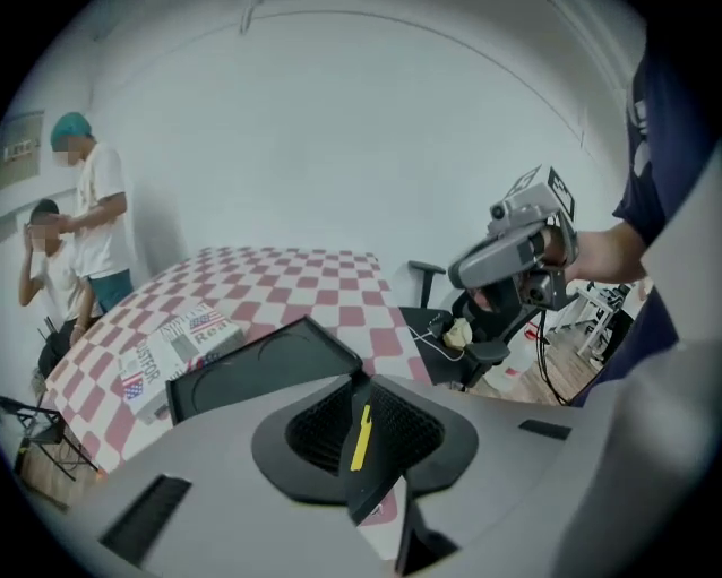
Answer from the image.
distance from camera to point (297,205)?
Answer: 30.3 in
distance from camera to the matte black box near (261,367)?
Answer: 8.1 in
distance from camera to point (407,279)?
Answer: 40.3 in
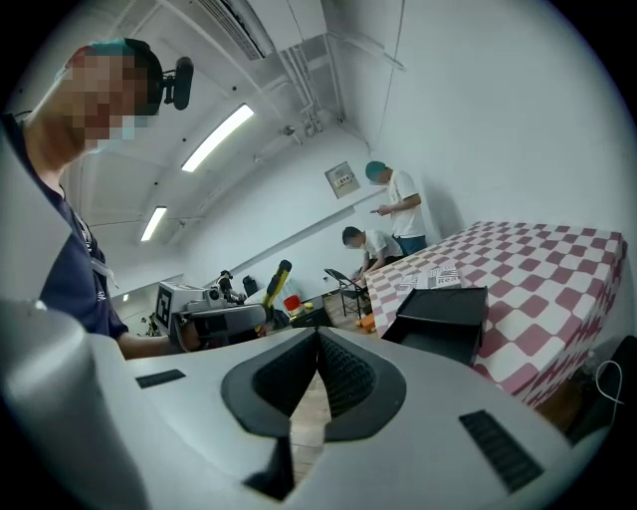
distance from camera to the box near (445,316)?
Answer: 11.9 in
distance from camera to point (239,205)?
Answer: 121.0 in
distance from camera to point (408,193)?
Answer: 42.3 in
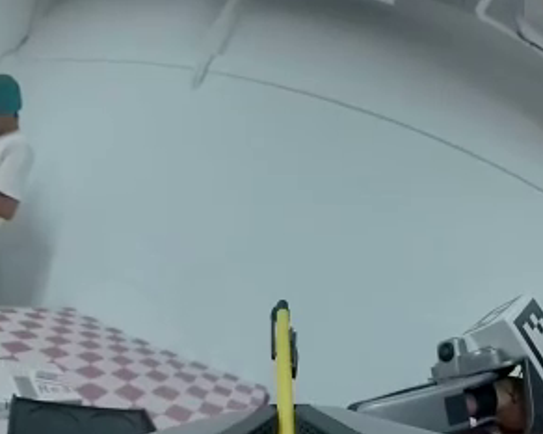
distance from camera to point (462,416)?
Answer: 4.9 in
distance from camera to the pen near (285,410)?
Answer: 3.7 in
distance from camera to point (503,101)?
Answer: 53.1 in
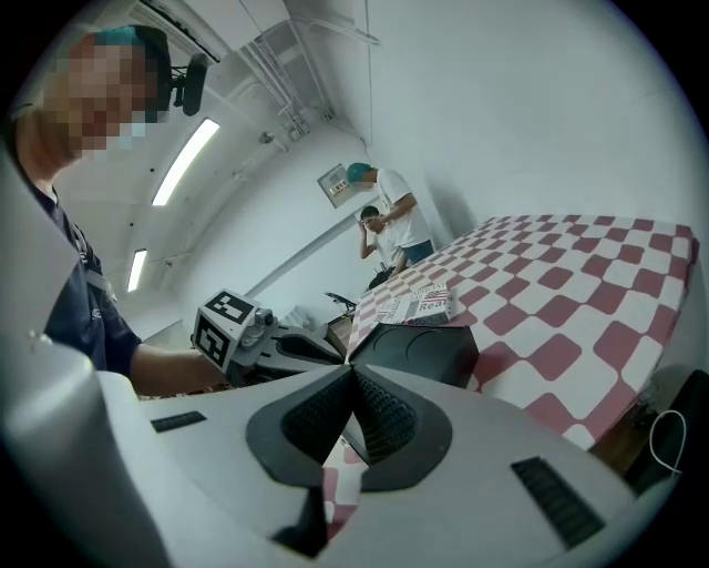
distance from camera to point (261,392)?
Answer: 2.6 in
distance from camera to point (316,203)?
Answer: 99.6 in
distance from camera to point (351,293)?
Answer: 116.0 in
